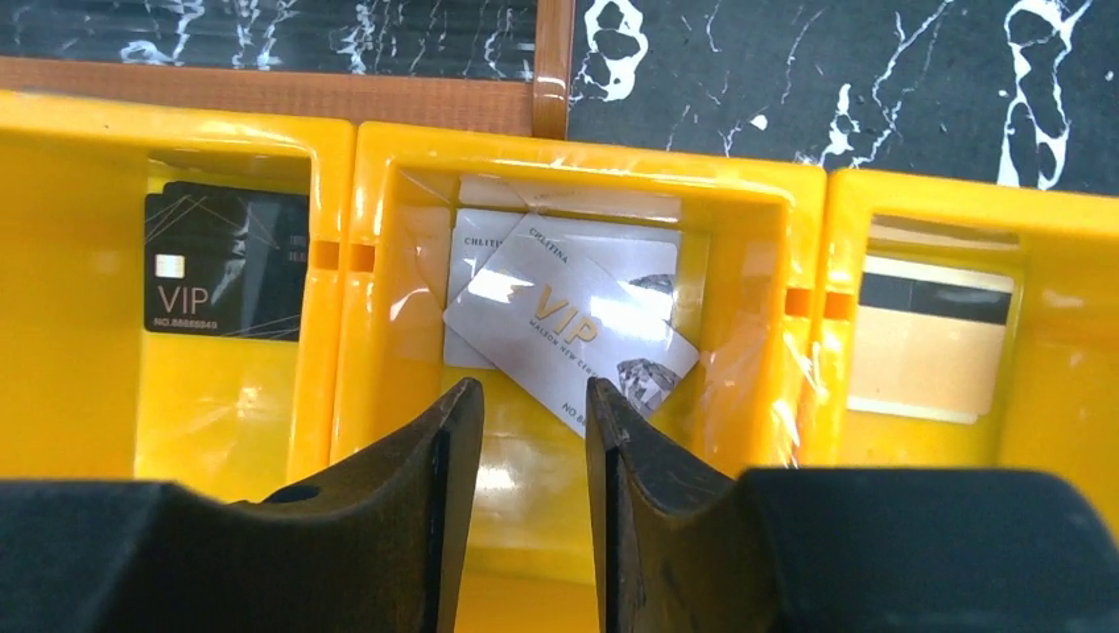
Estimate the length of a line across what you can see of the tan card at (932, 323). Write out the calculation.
Real span ~ 5.8 cm
Opposite edges: (918, 418), (941, 267)
Apparent span = sqrt((941 - 918)**2 + (418 - 267)**2) = 153 px
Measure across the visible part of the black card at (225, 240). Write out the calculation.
Real span ~ 5.8 cm
Opposite edges: (218, 336), (229, 187)
Apparent span = sqrt((229 - 218)**2 + (336 - 187)**2) = 149 px
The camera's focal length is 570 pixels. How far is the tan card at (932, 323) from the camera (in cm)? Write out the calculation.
Distance = focal length * real span / apparent span = 570 * 5.8 / 153 = 21.6 cm
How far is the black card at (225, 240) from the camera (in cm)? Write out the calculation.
Distance = focal length * real span / apparent span = 570 * 5.8 / 149 = 22.2 cm
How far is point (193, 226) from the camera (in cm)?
21.7
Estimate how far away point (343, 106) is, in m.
0.20
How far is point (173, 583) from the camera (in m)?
0.04
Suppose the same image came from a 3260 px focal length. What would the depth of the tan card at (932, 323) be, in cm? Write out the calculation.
Distance = focal length * real span / apparent span = 3260 * 5.8 / 153 = 123.6 cm
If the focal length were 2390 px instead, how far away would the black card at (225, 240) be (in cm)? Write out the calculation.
Distance = focal length * real span / apparent span = 2390 * 5.8 / 149 = 93.0 cm
